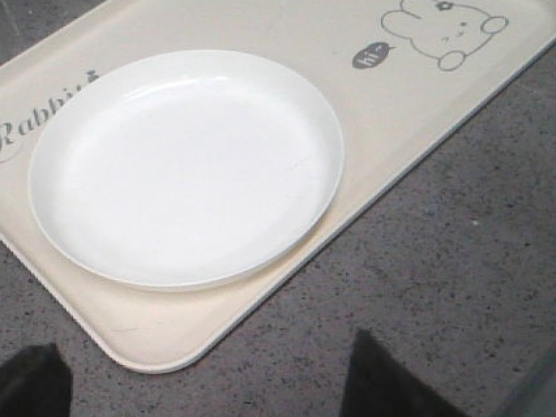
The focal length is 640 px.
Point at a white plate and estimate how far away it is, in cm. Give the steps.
Pixel: (195, 163)
Edge pixels: (30, 170), (341, 170)
Apparent size = 341 − 30 = 311 px
True size ≈ 18.0 cm
Distance = focal length × true size / apparent size = 640 × 18.0 / 311 = 37.0 cm
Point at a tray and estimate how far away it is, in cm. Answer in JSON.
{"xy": [406, 43], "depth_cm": 43.2}
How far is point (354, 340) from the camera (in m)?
0.301
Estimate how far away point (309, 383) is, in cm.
30.2
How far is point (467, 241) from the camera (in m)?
0.337
